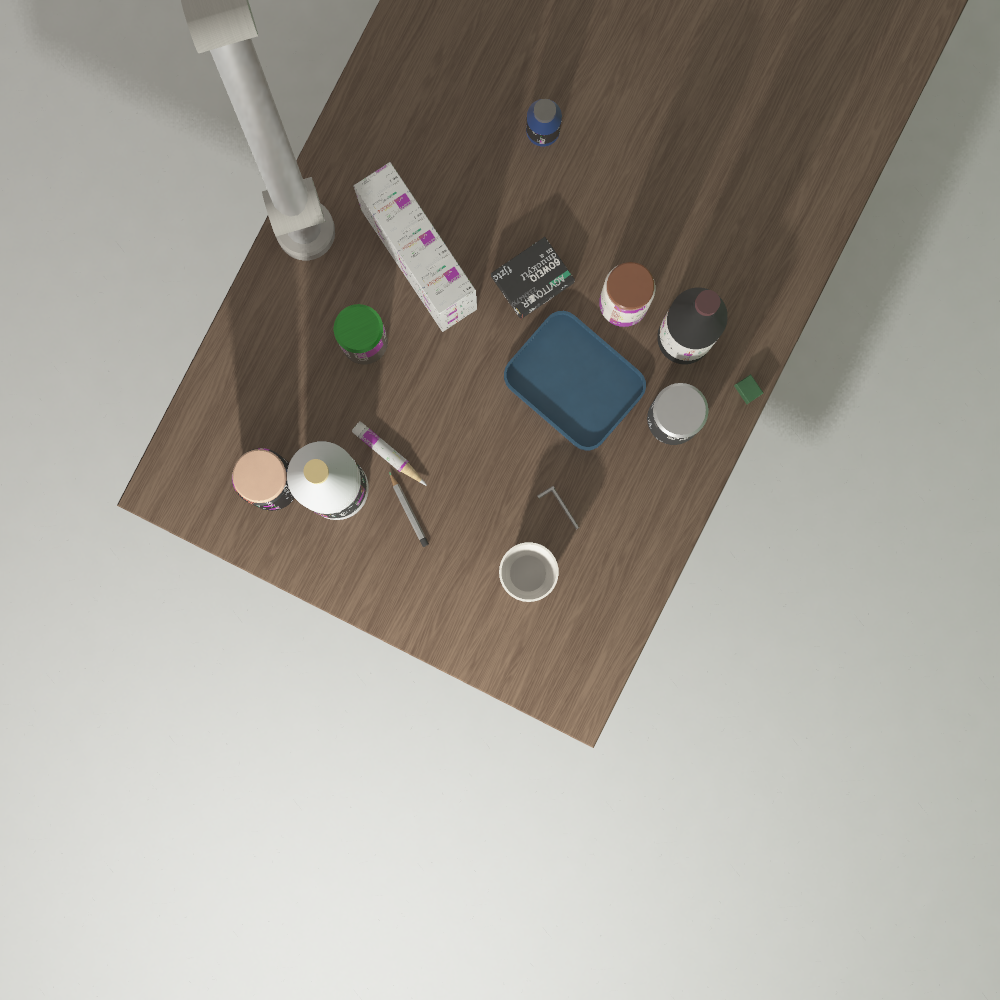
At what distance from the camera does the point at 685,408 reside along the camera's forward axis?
8.383ft

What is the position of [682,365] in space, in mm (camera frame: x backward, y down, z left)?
(-2669, -187, -254)

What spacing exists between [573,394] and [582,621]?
315 mm

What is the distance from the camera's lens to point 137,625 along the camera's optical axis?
3.248 meters

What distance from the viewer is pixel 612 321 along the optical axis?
2.649 meters

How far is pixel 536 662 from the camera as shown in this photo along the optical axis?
264.4 centimetres

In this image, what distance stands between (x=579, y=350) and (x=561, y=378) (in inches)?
1.83

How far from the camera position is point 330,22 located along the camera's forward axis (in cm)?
331.3

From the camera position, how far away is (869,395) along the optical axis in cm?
327.4

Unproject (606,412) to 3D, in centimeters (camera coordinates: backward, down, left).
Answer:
(-266.2, -12.2, -14.8)

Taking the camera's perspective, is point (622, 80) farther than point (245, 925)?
No

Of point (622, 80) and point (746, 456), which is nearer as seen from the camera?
point (622, 80)

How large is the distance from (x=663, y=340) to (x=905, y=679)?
3.109 feet

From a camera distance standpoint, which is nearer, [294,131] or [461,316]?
[461,316]

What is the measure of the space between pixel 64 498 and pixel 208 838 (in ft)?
2.054

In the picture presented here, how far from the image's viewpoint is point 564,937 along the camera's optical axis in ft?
10.555

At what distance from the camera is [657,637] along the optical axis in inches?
127.89
